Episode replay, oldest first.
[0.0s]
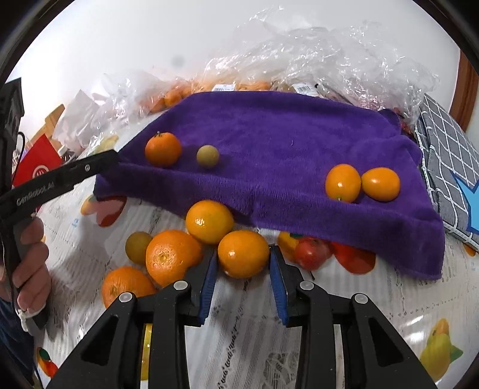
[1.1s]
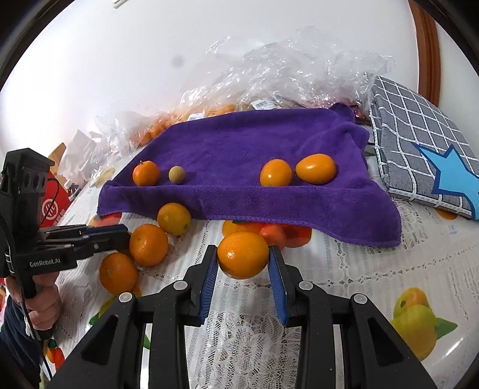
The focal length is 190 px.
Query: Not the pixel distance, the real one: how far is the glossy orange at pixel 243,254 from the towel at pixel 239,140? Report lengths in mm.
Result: 233 mm
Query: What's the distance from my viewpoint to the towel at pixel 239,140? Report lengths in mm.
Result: 295 mm
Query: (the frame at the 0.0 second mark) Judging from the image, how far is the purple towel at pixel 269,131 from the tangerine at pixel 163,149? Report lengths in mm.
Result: 134 mm
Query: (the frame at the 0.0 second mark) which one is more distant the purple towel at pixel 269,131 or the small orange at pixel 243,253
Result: the purple towel
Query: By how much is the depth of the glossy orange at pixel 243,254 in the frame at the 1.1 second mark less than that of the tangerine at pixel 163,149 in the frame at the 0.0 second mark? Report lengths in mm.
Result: 75 mm
